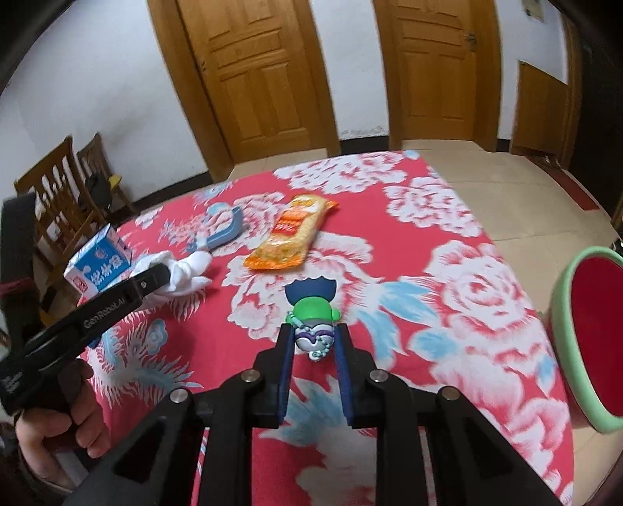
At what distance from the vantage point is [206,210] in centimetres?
31.0

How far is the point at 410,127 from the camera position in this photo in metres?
1.51

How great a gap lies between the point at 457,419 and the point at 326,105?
1637 millimetres

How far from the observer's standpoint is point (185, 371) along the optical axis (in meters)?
0.16

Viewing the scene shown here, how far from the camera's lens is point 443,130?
1497 millimetres

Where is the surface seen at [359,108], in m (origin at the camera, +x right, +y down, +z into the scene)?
(0.305, -1.055, 1.275)

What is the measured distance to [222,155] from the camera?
1666 millimetres

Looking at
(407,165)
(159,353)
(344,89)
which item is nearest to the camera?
(159,353)

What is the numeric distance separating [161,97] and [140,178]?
2.499 feet

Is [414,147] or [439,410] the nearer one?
[439,410]

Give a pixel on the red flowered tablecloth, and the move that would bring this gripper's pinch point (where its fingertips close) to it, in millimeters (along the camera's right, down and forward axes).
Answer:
[448,273], offset (107, -35, 40)

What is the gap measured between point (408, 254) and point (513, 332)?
0.359ft

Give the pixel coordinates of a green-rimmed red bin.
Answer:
[588, 346]

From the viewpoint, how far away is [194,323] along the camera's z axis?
18.8 cm

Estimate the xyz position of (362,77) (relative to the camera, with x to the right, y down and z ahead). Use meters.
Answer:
(0.310, -1.196, 1.101)

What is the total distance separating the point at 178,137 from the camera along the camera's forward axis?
53.12 inches

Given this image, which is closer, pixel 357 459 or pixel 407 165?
pixel 357 459

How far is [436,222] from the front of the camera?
20.8 cm

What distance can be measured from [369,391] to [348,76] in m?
1.62
